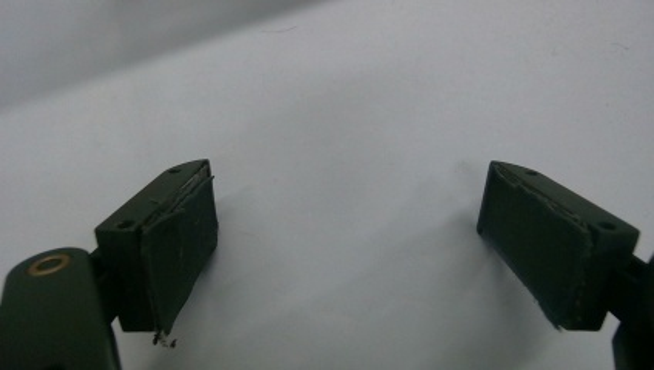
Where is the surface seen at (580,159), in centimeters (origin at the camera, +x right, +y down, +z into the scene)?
(8.9, -0.9, 11.7)

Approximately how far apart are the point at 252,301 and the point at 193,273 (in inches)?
0.93

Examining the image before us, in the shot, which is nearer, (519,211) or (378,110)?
(519,211)

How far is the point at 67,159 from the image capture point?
0.113 m

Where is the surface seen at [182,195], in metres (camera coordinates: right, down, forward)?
(-0.032, 0.002, 0.075)

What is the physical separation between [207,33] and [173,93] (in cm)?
3.3

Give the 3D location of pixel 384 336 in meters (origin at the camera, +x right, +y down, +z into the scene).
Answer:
(0.016, 0.042, 0.092)

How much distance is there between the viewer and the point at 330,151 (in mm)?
117

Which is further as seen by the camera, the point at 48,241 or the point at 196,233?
the point at 48,241

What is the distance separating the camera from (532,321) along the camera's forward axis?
9.4 centimetres

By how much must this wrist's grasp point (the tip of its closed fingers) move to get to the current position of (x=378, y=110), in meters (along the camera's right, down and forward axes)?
(0.009, -0.030, 0.013)

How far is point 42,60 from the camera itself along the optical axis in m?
0.131

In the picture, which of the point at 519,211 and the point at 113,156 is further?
the point at 113,156

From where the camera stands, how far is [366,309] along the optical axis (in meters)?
0.095

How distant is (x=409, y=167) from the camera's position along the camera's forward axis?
11.5 cm

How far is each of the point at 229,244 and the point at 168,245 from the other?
0.115ft

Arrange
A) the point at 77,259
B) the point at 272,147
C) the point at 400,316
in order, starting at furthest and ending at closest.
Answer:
the point at 272,147
the point at 400,316
the point at 77,259

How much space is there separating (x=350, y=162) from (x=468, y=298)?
0.055 m

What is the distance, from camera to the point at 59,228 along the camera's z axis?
0.338 ft

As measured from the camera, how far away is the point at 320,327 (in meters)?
0.093

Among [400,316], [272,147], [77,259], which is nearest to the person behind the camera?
[77,259]

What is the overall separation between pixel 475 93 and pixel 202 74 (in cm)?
10.6

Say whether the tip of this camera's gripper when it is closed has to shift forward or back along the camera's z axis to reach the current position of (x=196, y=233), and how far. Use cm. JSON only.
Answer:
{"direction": "back", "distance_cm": 3.2}

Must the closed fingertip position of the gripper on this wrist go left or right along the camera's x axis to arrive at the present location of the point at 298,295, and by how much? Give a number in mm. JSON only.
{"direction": "left", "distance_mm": 18}

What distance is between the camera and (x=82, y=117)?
121 millimetres

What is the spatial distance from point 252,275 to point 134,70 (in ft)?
0.311

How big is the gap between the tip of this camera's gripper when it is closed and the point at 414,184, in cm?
1.9
